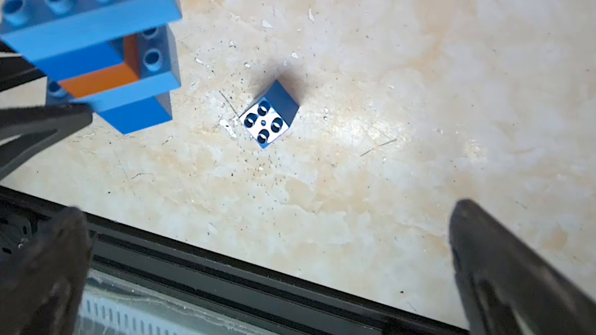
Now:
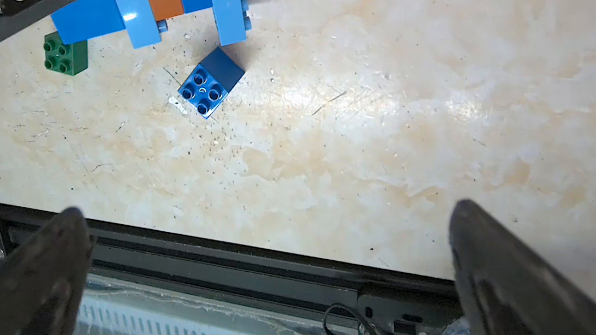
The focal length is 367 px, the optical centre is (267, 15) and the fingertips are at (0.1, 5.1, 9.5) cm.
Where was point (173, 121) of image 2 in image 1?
[221, 143]
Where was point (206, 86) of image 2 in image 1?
[268, 119]
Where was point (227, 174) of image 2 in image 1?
[267, 200]
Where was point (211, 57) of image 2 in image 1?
[272, 89]
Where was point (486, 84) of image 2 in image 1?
[534, 151]
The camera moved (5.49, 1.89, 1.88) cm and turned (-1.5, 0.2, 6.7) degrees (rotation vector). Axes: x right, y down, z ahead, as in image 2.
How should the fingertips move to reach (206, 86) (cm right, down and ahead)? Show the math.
Match in image 1: (268, 119)
Lens distortion: small
With the camera's turn undone = (268, 119) rotated by (1.5, -0.2, -6.7) degrees = (278, 108)
Parallax in x = 278 - 206 = 72 px
Pixels from centre = 278 - 267 = 11 px
Depth = (focal length * move right - pixels from centre * move ahead) / parallax = (367 * 5.49 - 11 * 1.88) / 72 = (2014.83 - 20.68) / 72 = 1994.15 / 72 = 27.7 cm
Right of the camera ~ -4.6 cm
Down from the camera ~ 5.0 cm
From the fingertips = (right, down, depth) - fingertips = (-4.6, 5.0, 27.7) - (0.1, 5.1, 9.5) = (-4.7, -0.1, 18.2) cm
Would the fingertips close on that exact spot? no
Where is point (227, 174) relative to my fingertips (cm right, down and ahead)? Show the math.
Match in image 1: (267, 200)
Lens distortion: small
With the camera's turn undone = (267, 200) rotated by (1.5, -0.2, -6.7) degrees = (286, 187)
Parallax in x = 286 - 227 = 59 px
Pixels from centre = 286 - 267 = 19 px
Depth = (focal length * move right - pixels from centre * move ahead) / parallax = (367 * 5.49 - 19 * 1.88) / 59 = (2014.83 - 35.72) / 59 = 1979.11 / 59 = 33.5 cm
Right of the camera ~ -3.6 cm
Down from the camera ~ 13.5 cm
From the fingertips = (right, down, depth) - fingertips = (-3.6, 13.5, 33.5) - (0.1, 5.1, 9.5) = (-3.7, 8.4, 24.0) cm
Would the fingertips close on that exact spot? no
